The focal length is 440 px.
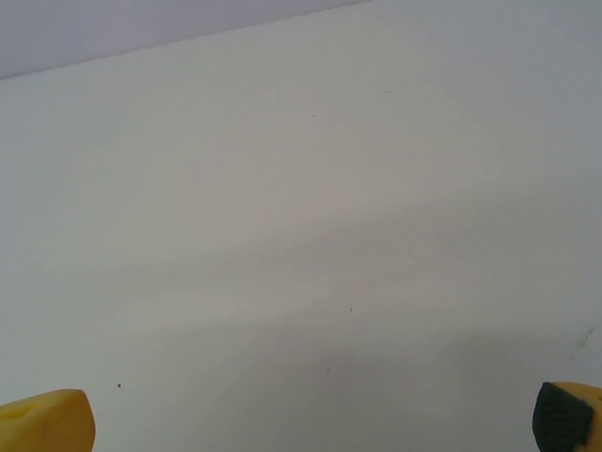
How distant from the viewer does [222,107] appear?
312 millimetres

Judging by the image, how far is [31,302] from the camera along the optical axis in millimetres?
219

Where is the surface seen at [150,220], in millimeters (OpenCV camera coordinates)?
(-83, -3, 245)

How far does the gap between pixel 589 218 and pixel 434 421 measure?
11.8 cm

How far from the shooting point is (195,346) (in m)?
0.185

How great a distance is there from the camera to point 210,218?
0.778 feet

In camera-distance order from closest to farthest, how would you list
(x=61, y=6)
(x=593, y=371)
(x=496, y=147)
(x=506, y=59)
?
(x=593, y=371)
(x=496, y=147)
(x=506, y=59)
(x=61, y=6)

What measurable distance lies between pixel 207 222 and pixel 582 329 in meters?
0.177

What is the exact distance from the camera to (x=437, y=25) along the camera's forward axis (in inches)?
13.34

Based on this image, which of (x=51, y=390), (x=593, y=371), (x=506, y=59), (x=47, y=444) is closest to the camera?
(x=47, y=444)

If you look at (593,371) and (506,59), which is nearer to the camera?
(593,371)

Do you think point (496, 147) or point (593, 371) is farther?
point (496, 147)

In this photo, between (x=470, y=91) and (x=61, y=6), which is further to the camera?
(x=61, y=6)

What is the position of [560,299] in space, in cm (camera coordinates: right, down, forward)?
(10.3, 2.9, 16.9)

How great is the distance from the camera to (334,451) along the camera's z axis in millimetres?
146

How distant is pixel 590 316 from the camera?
16.2cm

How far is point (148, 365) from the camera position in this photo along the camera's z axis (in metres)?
0.183

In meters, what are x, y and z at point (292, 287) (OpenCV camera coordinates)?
(-0.004, 0.028, 0.196)

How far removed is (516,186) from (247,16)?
287 mm

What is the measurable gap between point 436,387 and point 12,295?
0.208 metres

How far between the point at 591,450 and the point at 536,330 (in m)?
0.095

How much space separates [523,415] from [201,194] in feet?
0.621

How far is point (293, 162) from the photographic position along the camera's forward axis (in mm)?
256
